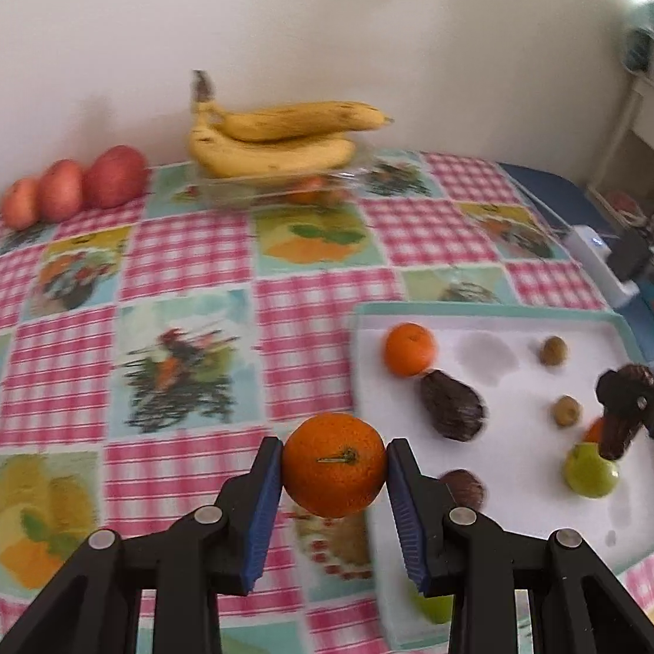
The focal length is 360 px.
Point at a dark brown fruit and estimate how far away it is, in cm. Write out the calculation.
Position in the image: (457, 408)
Edges: (432, 423), (468, 386)
Size in pixels = sqrt((468 - 432)^2 + (423 - 386)^2) = 52 px
Real size: about 3.4 cm
Distance = focal length * real size / size in pixels = 360 * 3.4 / 52 = 23.5 cm
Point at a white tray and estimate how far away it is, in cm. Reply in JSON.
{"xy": [489, 344], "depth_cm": 28.7}
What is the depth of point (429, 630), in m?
0.168
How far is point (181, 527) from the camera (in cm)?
7.1
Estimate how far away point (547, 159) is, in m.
0.495
